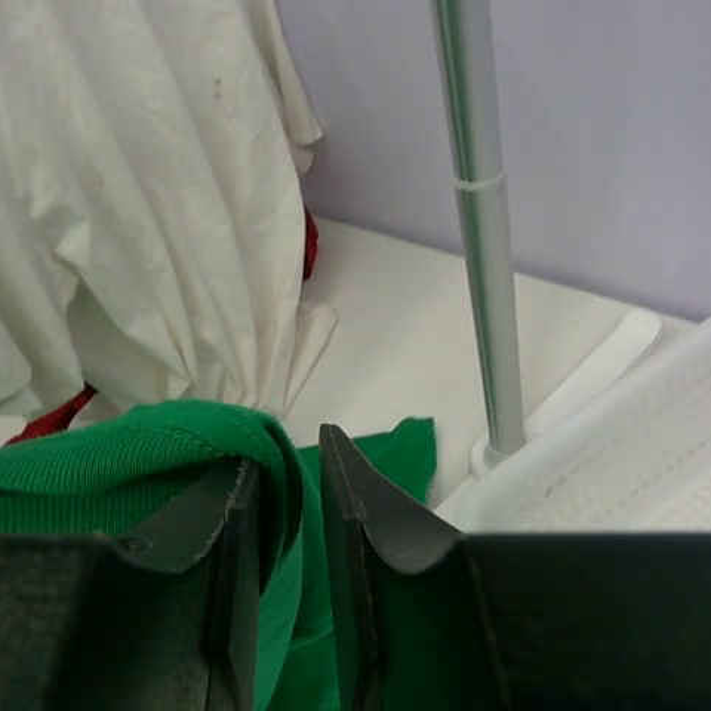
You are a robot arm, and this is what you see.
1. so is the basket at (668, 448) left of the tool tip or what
No.
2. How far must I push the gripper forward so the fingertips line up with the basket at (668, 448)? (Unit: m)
~0.118 m.
